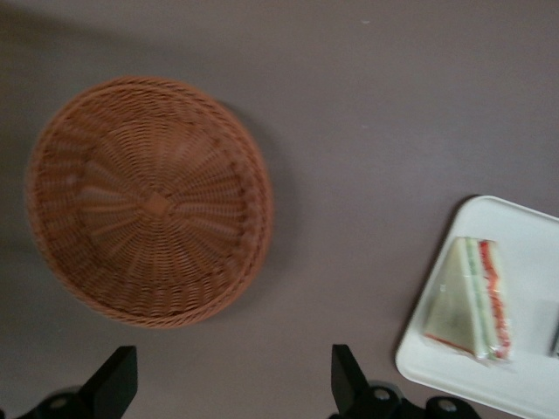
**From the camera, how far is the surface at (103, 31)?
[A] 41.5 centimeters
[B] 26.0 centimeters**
[A]

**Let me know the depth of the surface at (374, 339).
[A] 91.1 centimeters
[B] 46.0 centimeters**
[B]

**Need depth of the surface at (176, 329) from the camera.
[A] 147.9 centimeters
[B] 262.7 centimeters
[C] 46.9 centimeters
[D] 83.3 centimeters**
[C]

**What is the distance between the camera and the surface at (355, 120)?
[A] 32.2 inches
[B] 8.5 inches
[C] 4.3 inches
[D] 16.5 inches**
[D]

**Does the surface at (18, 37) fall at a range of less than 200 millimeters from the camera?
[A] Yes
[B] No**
[B]

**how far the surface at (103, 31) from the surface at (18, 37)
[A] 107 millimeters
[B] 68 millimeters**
[A]

